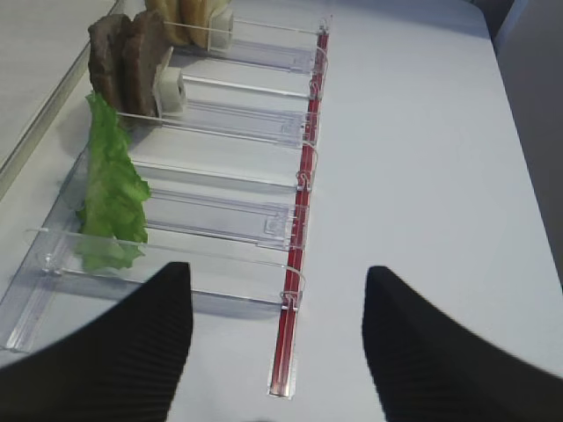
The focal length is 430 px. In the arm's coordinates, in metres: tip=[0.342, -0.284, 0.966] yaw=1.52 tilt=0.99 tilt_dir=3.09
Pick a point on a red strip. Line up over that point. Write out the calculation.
Red strip: pixel (288, 318)
Spot straight below the gripper: (279, 402)
Gap right in the image ≈ 0.006 m
Gap up in the image ≈ 0.051 m
Image right, in the arm's axes = (cos(yaw), sin(yaw)) = (cos(1.52), sin(1.52)) = (0.051, 0.999)
Image up, in the arm's axes = (-sin(yaw), cos(yaw)) = (-0.999, 0.051)
Move = gap right × image right + gap up × image up = 0.006 × (0.051, 0.999) + 0.051 × (-0.999, 0.051) = (-0.051, 0.009) m
Goal = tip + move = (0.342, -0.284) + (-0.051, 0.009) = (0.291, -0.275) m
Distance to move = √((-0.051)² + 0.009²) = 0.052 m
Lined up before moving (within 0.02 m)? 0.052 ≥ 0.02, so no
